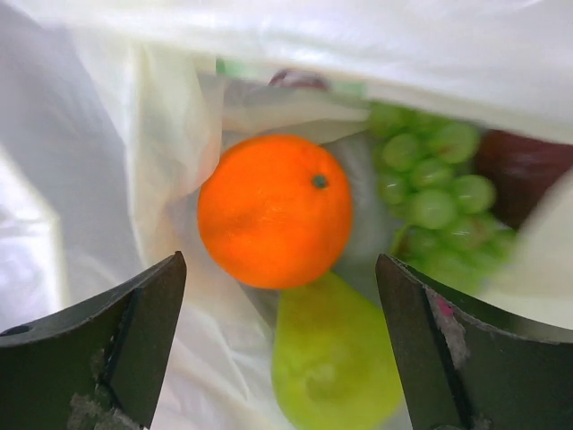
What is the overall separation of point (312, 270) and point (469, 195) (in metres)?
0.08

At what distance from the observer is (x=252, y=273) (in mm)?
179

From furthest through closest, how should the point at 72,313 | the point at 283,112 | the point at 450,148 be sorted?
the point at 283,112 → the point at 450,148 → the point at 72,313

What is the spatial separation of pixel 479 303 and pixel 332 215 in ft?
0.29

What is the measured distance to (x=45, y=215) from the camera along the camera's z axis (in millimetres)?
231

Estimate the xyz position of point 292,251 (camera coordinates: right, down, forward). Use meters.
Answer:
(0.004, 0.017, 0.172)

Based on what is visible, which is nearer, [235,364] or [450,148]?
[450,148]

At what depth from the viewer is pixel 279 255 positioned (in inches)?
6.79

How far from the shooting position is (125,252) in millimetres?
230

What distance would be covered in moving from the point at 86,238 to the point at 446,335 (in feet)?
0.74

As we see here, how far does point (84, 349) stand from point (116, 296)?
0.99 inches

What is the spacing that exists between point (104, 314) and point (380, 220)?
16.5cm

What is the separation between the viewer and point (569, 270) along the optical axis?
198 mm

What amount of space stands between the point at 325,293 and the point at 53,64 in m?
0.22

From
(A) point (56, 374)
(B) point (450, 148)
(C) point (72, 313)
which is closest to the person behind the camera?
(A) point (56, 374)

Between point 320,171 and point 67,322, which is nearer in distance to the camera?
point 67,322

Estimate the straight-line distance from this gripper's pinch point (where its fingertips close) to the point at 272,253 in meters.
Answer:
0.02

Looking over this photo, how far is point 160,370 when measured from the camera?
0.12 meters

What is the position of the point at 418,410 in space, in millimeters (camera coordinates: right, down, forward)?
(41, 59, 106)

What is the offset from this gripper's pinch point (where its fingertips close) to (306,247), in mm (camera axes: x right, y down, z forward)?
(13, -5, 24)

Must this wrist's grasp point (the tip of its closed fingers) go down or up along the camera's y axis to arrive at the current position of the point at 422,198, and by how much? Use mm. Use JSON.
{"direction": "up", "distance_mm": 29}

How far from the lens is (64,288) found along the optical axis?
9.31 inches

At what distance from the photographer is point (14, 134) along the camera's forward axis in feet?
0.74

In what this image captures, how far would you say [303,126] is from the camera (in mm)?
212

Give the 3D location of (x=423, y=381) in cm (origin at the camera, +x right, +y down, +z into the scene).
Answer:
(4.0, 4.8, 10.1)

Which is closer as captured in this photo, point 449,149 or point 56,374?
point 56,374

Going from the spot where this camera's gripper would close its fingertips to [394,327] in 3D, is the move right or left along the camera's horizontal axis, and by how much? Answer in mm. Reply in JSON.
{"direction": "right", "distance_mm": 42}
